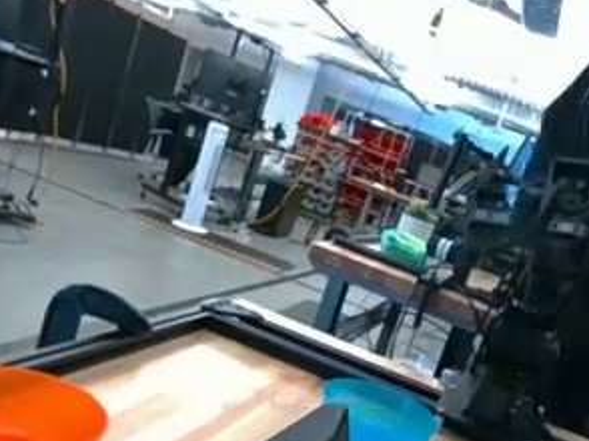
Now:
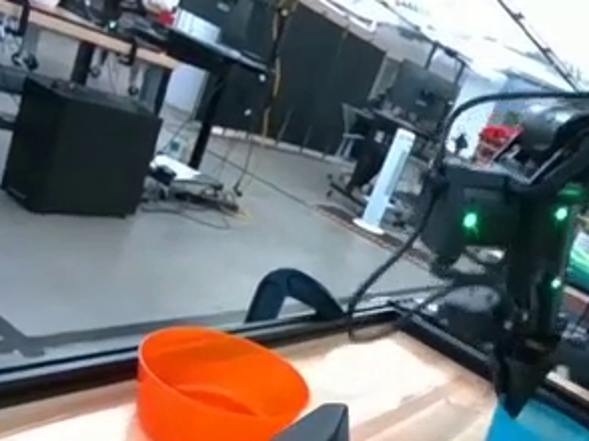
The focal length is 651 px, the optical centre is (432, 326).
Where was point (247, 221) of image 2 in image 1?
[48, 232]
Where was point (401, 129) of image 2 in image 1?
[213, 121]
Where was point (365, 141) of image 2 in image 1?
[175, 136]
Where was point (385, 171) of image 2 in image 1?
[201, 167]
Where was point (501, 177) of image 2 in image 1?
moved
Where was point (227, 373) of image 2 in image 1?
[9, 410]
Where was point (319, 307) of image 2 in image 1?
[122, 322]
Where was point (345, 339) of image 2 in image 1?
[155, 353]
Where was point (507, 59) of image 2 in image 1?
[317, 44]
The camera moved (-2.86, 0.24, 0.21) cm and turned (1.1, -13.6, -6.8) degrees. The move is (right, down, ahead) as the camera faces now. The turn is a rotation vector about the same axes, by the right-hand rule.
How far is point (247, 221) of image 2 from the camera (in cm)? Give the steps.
Same point in image 1: (48, 232)
Lens distortion: small
Corrected for the turn = (48, 232) rotated by (-1.1, 13.6, 6.8) degrees = (245, 222)
Parallax in x = 245 - 247 = -2 px, too small to triangulate
Depth: about 460.4 cm
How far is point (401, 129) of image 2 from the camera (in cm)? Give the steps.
Same point in image 1: (213, 121)
Lens distortion: small
Corrected for the turn = (213, 121) rotated by (-1.1, 13.6, 6.8) degrees = (399, 129)
Parallax in x = 399 - 401 = -2 px, too small to triangulate
Depth: about 515.4 cm
